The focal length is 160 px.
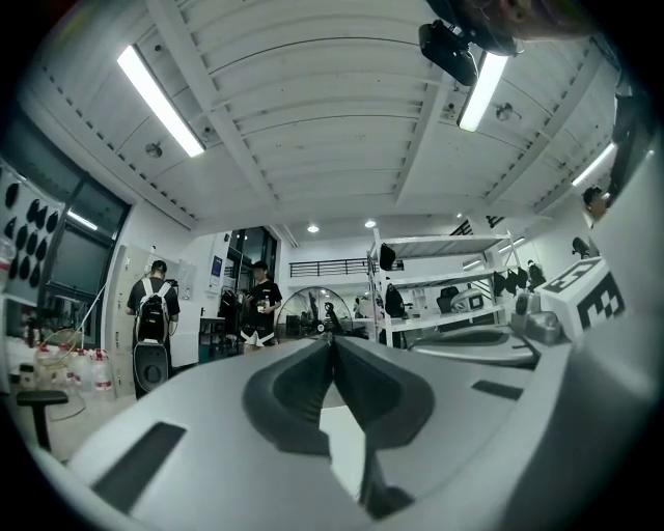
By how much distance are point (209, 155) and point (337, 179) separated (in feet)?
5.518

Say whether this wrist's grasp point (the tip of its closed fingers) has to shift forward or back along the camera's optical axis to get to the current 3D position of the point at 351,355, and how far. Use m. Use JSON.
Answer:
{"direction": "back", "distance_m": 0.022}

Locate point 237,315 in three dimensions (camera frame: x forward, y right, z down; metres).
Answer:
(3.338, -2.276, 1.298)

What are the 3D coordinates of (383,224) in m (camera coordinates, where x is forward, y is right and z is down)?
(6.306, 2.171, -1.582)

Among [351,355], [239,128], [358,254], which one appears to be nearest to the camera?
[351,355]

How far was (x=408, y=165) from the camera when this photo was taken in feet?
5.325

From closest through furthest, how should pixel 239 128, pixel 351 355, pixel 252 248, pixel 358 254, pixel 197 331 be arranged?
pixel 351 355
pixel 239 128
pixel 197 331
pixel 252 248
pixel 358 254

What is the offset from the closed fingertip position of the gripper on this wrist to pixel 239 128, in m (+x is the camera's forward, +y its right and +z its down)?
(1.056, -0.952, -1.426)

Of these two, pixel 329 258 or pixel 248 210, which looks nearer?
pixel 248 210

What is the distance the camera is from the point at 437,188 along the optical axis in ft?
6.861

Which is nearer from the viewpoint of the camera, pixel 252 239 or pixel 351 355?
pixel 351 355

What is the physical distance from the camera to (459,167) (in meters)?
1.635

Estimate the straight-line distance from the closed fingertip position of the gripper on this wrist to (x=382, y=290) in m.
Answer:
1.377

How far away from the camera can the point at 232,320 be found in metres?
3.299

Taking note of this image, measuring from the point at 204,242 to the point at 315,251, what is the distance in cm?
549.0

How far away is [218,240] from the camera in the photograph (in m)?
3.283

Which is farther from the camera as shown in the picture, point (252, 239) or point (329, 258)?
point (329, 258)

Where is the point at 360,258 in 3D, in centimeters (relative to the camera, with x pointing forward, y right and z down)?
(769.9, 143.6, -16.8)

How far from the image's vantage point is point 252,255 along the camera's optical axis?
531.7cm

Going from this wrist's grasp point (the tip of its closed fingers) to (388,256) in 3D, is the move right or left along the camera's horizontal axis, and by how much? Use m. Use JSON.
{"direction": "right", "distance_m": 0.527}

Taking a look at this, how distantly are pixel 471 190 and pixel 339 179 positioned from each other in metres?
2.289

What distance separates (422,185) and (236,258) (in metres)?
4.992

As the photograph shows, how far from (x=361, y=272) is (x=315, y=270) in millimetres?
2251

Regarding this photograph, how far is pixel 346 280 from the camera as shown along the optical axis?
294.18 inches

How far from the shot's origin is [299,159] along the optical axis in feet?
5.471

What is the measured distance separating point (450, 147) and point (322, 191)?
1832 mm

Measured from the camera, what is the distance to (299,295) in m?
1.419
